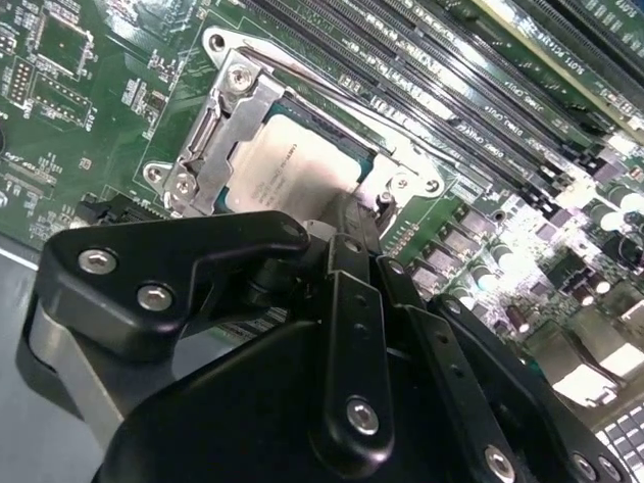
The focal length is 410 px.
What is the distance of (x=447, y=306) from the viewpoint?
11.8 cm

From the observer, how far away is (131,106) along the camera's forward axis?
0.488 feet

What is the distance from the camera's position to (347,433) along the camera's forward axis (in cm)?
6.1

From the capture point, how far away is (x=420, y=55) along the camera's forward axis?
5.39 inches

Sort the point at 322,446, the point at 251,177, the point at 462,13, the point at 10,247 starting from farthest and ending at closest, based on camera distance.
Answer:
the point at 10,247, the point at 251,177, the point at 462,13, the point at 322,446

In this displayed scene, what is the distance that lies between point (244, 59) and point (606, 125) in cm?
12.1

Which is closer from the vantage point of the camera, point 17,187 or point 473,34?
point 473,34

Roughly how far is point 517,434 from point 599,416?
11.6cm

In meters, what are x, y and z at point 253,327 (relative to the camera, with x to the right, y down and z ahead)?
(-0.033, 0.041, 0.193)

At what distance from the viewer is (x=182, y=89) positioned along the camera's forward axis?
0.477 feet

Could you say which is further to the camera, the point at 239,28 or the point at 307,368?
the point at 239,28

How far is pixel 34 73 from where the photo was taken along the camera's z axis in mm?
144

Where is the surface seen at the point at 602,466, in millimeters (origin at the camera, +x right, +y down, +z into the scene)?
(57, 46, 82)

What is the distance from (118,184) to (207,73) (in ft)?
0.196

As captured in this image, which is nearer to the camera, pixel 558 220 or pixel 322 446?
pixel 322 446

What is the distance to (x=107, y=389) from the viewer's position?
0.065m

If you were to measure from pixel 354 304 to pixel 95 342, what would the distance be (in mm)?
52

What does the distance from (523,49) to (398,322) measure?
0.337ft

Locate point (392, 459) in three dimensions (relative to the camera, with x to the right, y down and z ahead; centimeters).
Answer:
(1.2, 3.6, 6.7)

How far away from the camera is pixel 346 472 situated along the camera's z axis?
6.1 cm

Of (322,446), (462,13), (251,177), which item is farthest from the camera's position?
(251,177)

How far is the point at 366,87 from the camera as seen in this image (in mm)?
142

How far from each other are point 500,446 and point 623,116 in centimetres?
13.5
